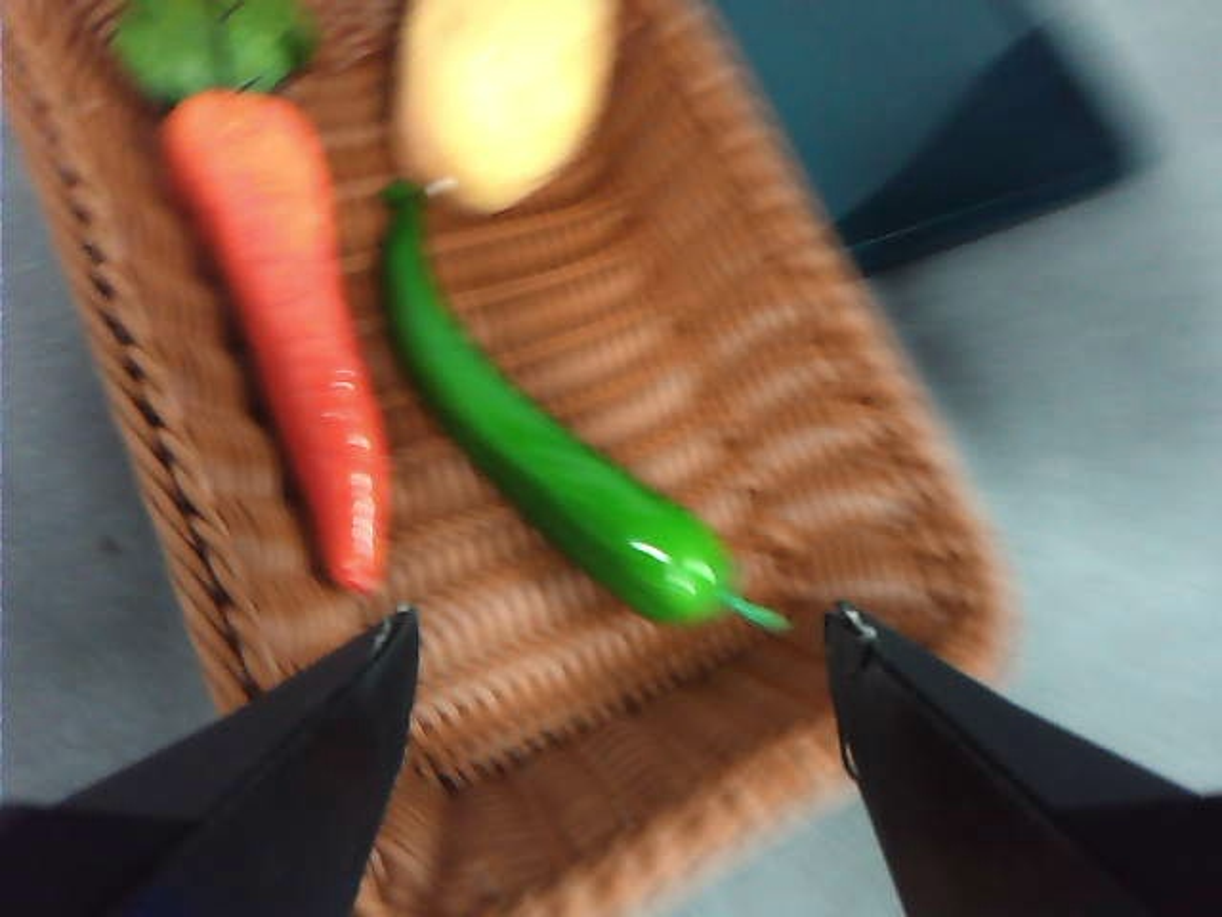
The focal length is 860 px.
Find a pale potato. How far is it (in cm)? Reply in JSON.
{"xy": [501, 86], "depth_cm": 24.4}
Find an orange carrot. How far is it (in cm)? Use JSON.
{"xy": [285, 325], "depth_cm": 23.3}
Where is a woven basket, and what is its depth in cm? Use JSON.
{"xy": [800, 383], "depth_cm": 26.3}
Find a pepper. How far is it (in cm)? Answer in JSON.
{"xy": [554, 465], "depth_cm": 23.9}
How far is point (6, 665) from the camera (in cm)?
22.4
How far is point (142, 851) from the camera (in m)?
0.067
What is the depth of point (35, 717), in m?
0.223
